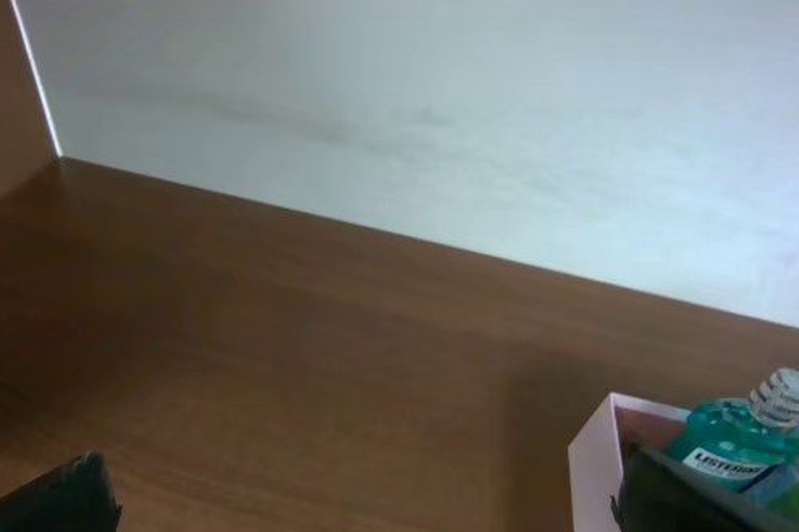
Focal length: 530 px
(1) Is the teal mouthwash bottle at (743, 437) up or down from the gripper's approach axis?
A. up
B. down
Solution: B
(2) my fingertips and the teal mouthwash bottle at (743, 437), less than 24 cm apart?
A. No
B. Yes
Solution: A
